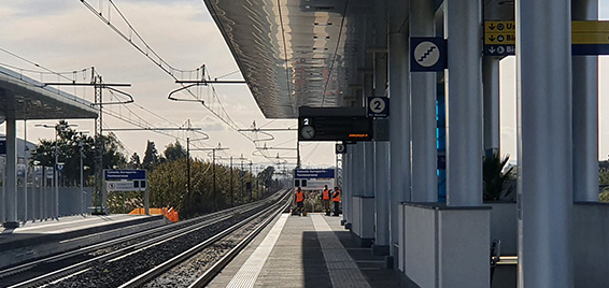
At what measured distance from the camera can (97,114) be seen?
47371 millimetres

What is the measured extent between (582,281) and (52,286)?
10.4 metres

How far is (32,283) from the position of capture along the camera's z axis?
2170 cm

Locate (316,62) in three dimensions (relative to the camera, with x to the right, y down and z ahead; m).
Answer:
(0.33, -2.14, 27.63)

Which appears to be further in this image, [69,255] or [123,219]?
[123,219]

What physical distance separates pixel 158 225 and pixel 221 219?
7.00 metres

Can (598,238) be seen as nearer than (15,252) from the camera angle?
Yes

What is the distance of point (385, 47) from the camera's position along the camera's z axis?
24.8m

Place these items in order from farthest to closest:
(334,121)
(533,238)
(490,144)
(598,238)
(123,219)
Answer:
(123,219), (490,144), (334,121), (598,238), (533,238)

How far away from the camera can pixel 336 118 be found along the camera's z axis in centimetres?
2238

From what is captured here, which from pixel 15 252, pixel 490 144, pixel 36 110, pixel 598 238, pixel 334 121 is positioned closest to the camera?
pixel 598 238

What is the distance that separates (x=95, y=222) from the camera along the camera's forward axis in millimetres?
53469

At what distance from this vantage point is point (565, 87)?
8.37 m

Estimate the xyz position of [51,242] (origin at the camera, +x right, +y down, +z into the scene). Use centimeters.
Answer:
(-880, 343, 3677)

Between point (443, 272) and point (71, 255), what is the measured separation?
21.1m

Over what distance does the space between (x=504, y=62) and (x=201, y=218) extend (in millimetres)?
45319

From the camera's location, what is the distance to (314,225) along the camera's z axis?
168 feet

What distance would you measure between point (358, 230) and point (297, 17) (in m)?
14.1

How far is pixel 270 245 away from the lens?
33.2 meters

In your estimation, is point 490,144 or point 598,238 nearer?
point 598,238

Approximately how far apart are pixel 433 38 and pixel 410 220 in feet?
11.4

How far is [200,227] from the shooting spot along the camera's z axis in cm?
5269

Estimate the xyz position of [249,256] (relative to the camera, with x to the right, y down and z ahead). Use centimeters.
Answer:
(-148, 302, 2812)
